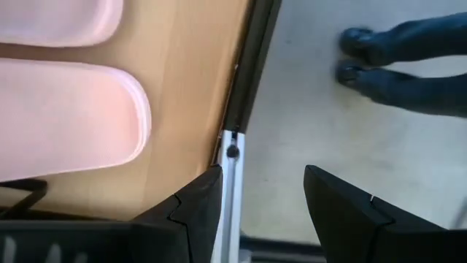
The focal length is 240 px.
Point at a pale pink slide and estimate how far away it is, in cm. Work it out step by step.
Position in the image: (75, 112)
Edge pixels: (75, 63), (75, 170)
Size in the image = 170 - 63 = 107 px
Real size ≈ 9.0 cm
Distance from the camera = focal length × real size / size in the image = 240 × 9.0 / 107 = 20.2 cm
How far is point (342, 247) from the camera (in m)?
0.071
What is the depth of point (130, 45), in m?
0.182
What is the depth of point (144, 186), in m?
0.218
